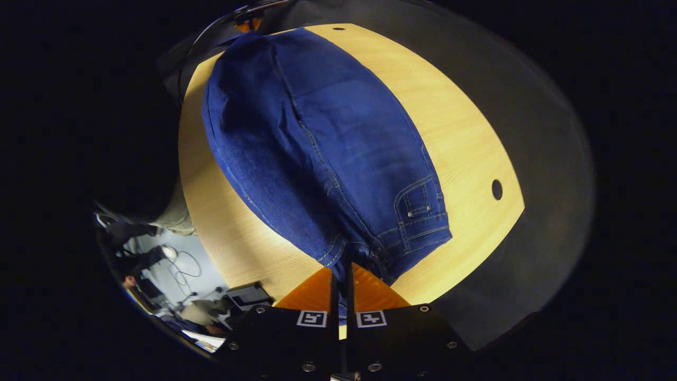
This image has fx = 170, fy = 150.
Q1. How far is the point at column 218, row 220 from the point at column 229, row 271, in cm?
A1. around 9.9 centimeters

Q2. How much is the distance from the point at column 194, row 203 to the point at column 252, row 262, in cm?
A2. around 15.1 centimeters

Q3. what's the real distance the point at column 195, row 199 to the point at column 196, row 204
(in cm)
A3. around 1.1 centimeters

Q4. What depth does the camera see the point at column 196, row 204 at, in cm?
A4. around 21.0 centimeters

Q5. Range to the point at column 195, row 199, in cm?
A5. around 21.0 centimeters

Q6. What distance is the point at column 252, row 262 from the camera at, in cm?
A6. around 21.7 centimeters

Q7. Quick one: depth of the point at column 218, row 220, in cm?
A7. around 21.4 centimeters

